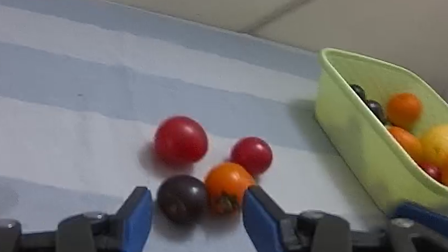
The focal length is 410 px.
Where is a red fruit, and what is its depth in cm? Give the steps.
Pixel: (180, 139)
Edges: (153, 141), (207, 141)
Size in the image = 207 - 153 = 54 px
Physical size ~ 3.0 cm
Depth = focal length * physical size / size in the image = 410 * 3.0 / 54 = 22.8 cm
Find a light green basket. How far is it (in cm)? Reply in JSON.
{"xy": [374, 156], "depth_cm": 27.3}
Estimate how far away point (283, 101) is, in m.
0.35
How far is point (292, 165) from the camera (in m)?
0.28
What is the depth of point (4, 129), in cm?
20.0
